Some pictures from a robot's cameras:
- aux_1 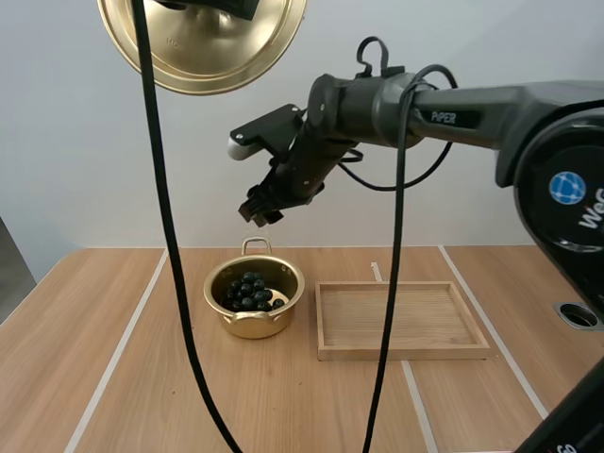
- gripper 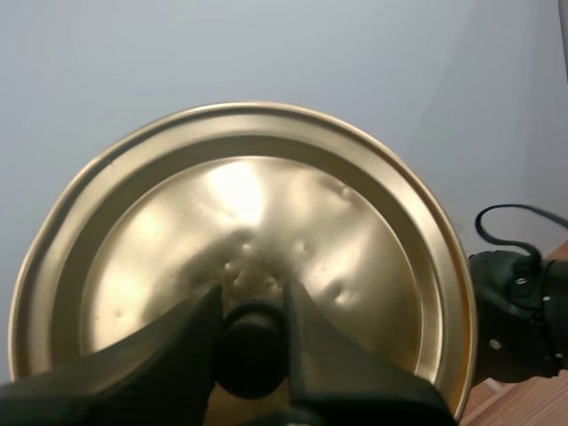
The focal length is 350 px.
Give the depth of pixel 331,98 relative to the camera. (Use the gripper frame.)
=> 0.458 m
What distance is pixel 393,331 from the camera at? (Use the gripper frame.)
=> 0.140 m
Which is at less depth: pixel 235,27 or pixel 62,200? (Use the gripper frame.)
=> pixel 62,200
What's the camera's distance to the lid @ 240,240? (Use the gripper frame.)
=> 0.141 m
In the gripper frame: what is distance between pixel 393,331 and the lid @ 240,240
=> 0.073 m
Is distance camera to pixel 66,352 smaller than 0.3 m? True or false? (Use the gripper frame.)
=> true
